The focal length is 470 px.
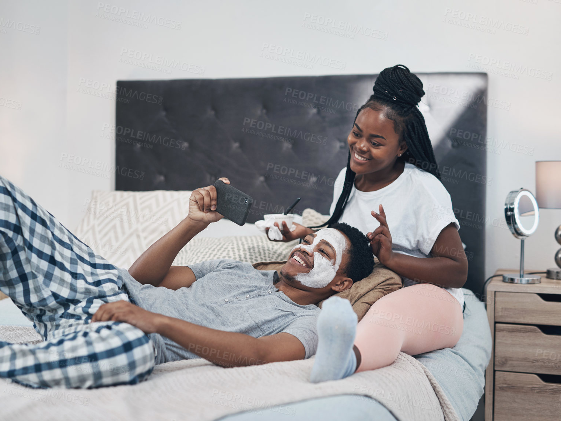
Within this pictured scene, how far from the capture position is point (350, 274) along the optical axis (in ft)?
4.74

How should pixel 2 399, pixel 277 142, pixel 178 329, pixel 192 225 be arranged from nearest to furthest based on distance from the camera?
pixel 2 399 → pixel 178 329 → pixel 192 225 → pixel 277 142

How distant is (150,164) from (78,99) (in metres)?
0.67

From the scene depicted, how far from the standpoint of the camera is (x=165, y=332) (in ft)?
3.31

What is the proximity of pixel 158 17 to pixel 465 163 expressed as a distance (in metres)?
1.90

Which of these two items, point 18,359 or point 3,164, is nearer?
point 18,359

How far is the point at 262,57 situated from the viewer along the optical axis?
2.60 meters

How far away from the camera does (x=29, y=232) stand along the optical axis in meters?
1.08

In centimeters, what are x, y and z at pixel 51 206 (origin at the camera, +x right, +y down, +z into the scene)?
(-140, -2, 287)

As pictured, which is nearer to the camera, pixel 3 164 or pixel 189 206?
pixel 189 206

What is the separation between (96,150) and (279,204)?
1209 mm

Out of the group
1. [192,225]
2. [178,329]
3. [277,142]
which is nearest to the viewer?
[178,329]

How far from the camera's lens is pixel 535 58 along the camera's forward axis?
231cm

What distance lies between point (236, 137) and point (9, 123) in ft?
4.54

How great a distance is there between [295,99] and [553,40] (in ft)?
4.14

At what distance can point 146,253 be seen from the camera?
56.2 inches

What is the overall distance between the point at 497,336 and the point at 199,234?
1.42 m

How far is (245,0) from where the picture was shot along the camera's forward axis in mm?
2612

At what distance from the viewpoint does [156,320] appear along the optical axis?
39.6 inches

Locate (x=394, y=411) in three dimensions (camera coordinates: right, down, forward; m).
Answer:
(0.23, 0.41, 0.98)

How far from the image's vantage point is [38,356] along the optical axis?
89cm

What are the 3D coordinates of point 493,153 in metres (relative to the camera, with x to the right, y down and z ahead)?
(1.05, -0.28, 2.36)

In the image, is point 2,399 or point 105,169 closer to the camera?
point 2,399
